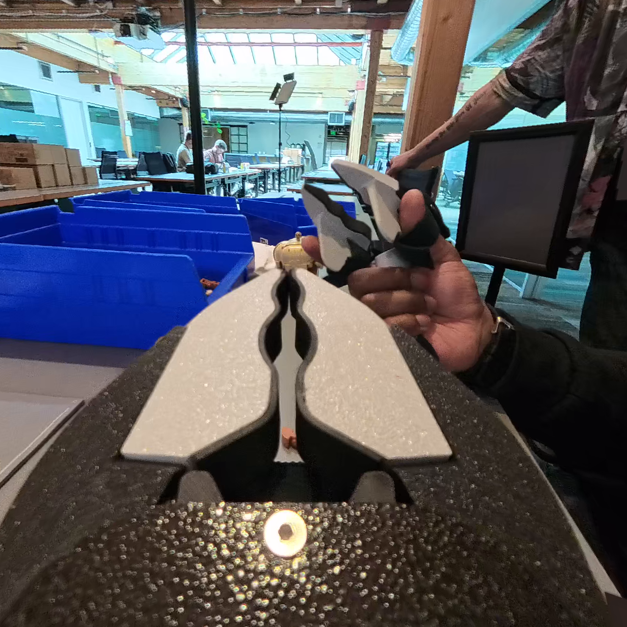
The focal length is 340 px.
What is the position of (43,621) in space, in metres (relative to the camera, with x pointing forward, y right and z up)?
(0.040, -0.033, -0.037)

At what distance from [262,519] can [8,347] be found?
38.6 cm

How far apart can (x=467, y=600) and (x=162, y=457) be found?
0.05m

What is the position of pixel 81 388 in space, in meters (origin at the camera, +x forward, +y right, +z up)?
(0.264, -0.189, -0.060)

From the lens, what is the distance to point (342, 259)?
0.29 metres

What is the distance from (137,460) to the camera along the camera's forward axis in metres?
0.06

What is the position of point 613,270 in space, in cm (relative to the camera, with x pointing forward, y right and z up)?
(81.1, 66.4, 9.7)

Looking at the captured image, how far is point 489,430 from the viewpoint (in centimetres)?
7.2

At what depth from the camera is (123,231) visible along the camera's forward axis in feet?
1.52

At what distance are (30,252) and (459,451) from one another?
1.122 ft

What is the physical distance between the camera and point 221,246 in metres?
0.47

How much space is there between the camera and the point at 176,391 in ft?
0.24

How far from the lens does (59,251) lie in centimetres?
26.7

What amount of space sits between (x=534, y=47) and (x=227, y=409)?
1.19 m

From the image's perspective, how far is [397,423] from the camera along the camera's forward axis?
7.1 centimetres

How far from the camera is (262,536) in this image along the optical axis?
0.163ft

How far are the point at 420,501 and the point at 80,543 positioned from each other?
0.174 ft
